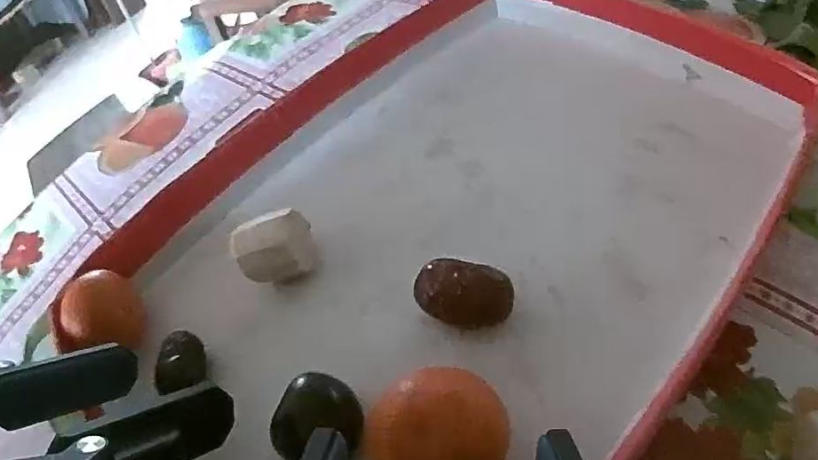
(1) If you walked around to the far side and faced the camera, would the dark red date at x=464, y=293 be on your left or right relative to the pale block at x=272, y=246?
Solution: Left
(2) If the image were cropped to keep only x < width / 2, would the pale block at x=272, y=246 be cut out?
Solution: No
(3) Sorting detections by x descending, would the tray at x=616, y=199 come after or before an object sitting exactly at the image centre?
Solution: Before
